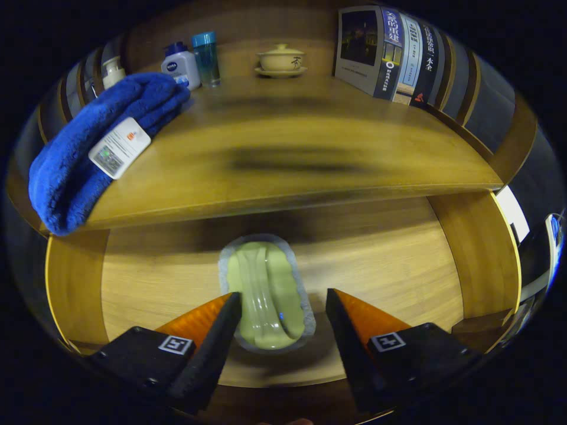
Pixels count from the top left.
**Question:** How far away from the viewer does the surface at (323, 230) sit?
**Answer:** Approx. 8.4 in

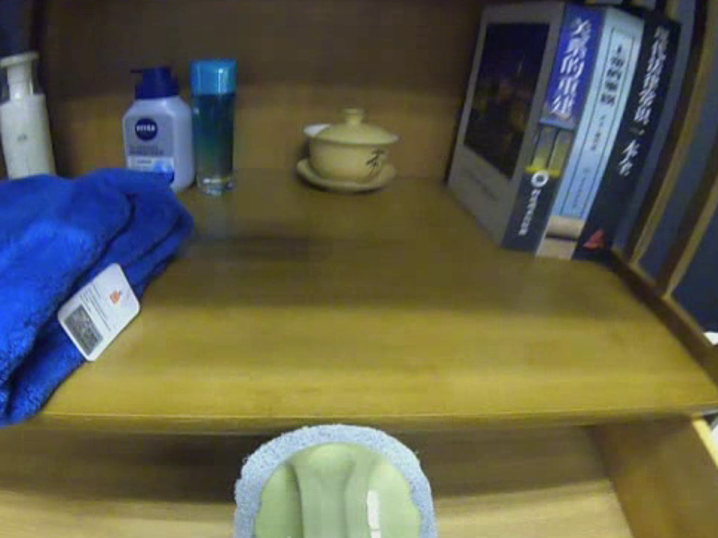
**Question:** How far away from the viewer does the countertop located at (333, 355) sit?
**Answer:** Approx. 9.3 in

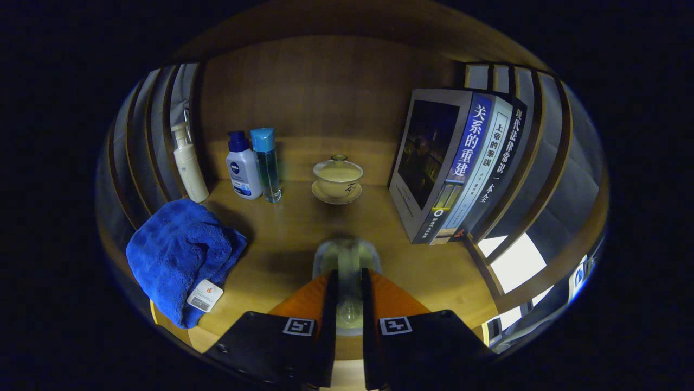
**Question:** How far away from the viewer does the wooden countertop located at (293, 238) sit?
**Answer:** Approx. 9.4 in

